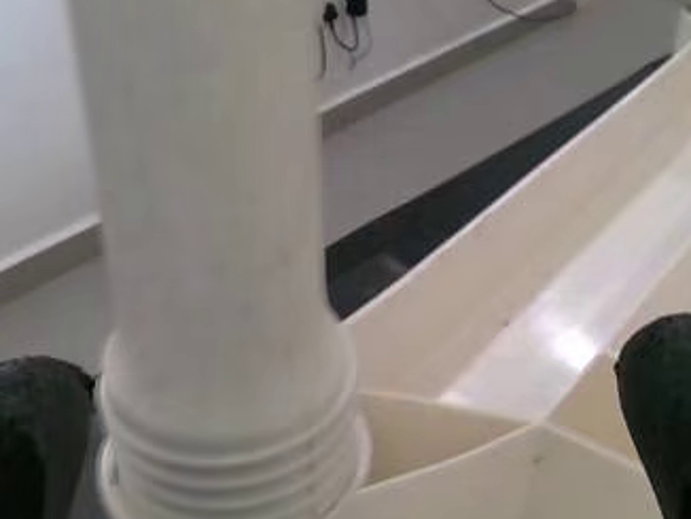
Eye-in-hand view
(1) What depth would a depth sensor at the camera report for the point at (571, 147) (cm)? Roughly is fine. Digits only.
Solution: 28
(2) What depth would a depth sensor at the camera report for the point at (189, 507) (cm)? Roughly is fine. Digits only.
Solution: 15
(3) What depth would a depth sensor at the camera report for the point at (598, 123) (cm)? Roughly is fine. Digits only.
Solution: 30
